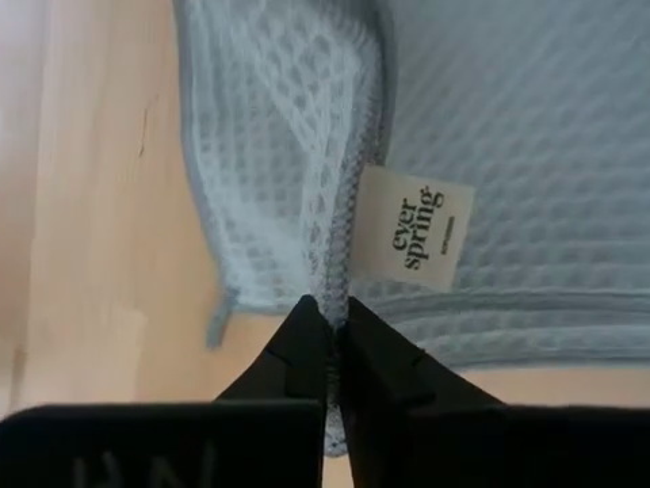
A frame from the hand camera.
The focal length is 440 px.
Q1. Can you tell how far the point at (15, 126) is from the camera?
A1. 9.6 inches

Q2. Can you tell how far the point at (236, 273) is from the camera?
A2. 8.0 inches

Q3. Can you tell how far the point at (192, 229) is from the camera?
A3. 8.4 inches

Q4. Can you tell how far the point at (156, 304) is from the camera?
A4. 9.1 inches

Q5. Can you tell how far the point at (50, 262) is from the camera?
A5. 10.1 inches

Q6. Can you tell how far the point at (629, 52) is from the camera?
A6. 5.3 inches

